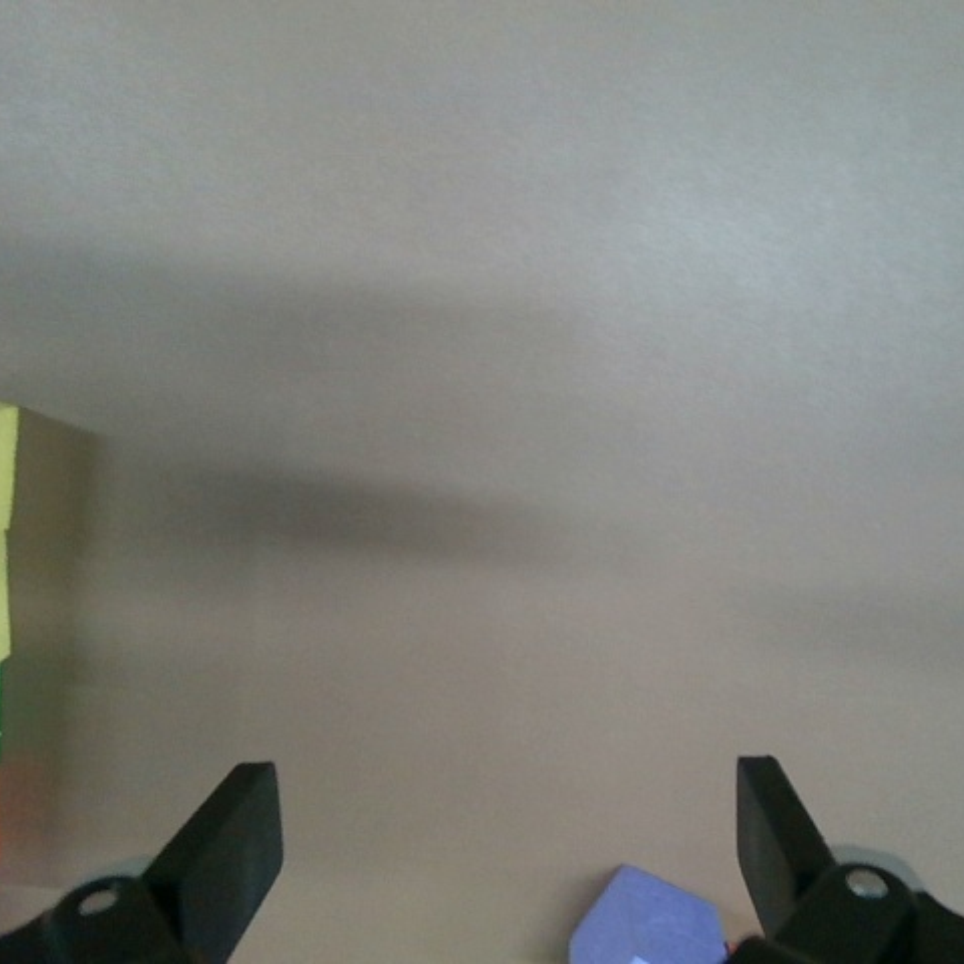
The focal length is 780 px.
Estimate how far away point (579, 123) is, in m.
0.31
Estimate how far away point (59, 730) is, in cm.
37.6
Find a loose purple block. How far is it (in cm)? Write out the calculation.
Location: (649, 924)
Edge pixels: (585, 914), (717, 914)
Size in the image = 717 - 585 = 132 px
Physical size: about 7.0 cm
Depth = focal length * physical size / size in the image = 780 * 7.0 / 132 = 41.4 cm
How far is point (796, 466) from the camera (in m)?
0.35
